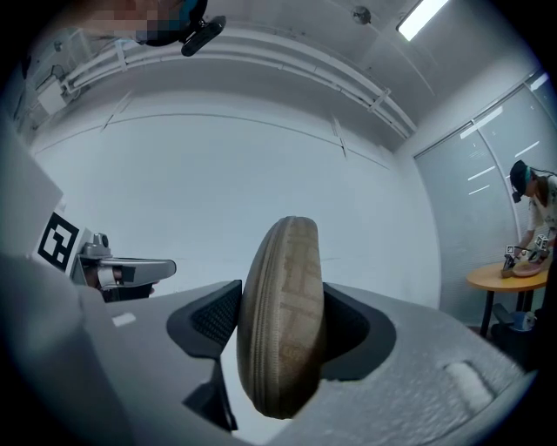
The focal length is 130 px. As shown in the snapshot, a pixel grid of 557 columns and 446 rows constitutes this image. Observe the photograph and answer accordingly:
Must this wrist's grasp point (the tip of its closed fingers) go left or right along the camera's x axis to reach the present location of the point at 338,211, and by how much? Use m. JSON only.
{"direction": "right", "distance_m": 0.429}

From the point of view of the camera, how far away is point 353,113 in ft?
4.83

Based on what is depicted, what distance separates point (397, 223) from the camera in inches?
43.64

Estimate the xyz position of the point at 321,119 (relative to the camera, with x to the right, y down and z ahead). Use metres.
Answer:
(0.452, -1.097, 1.184)

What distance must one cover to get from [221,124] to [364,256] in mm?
1456

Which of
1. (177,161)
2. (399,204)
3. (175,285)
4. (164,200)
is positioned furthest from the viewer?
(399,204)

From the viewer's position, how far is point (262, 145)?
33.42 inches

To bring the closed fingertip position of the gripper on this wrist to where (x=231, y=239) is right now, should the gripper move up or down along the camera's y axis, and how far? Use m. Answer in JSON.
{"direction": "down", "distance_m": 0.043}

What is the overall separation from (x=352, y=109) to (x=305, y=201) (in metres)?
1.96

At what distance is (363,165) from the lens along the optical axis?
44.96 inches

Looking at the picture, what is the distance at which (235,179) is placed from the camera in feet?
2.43

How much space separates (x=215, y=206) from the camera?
678 mm

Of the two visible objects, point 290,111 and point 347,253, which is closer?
point 347,253

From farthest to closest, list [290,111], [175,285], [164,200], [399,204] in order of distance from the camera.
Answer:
[399,204] → [290,111] → [164,200] → [175,285]

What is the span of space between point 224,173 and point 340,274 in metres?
0.98

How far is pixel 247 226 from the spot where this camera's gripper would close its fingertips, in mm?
624

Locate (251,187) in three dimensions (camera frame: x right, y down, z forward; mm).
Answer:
(-166, -199, 761)

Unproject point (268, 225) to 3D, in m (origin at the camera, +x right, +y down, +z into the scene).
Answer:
(-0.064, 0.024, 0.741)

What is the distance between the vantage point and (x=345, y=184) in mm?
992

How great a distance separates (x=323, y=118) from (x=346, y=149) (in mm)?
468

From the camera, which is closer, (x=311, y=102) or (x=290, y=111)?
(x=290, y=111)

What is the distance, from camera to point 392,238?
1.03 m

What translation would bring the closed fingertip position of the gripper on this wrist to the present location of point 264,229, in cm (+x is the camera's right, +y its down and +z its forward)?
(-8.1, -0.5, 62.2)

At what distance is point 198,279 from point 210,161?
2.221 ft

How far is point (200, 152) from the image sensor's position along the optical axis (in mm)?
708

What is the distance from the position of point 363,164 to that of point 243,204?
124.1cm

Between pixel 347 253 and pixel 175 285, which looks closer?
pixel 175 285
